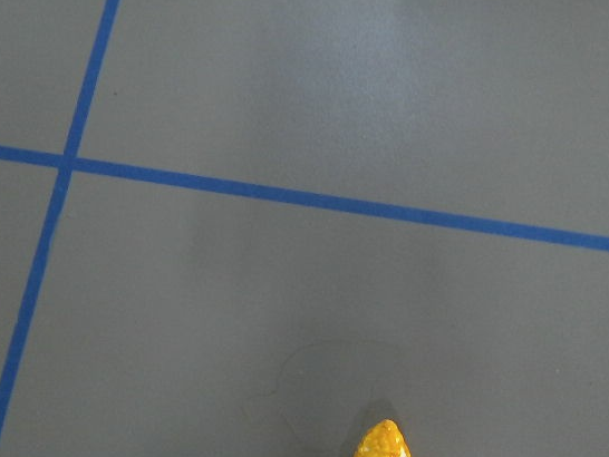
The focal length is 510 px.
In this image, the depth of the spot at pixel [238, 153] is roughly 36.2 cm.
In camera coordinates, the spot at pixel [426, 288] has a depth of 34.3 cm.
As the crow flies, the spot at pixel [295, 13] to the spot at pixel [247, 47] is 4.4 cm.
The spot at pixel [461, 292] lies at roughly 34.2 cm from the camera.
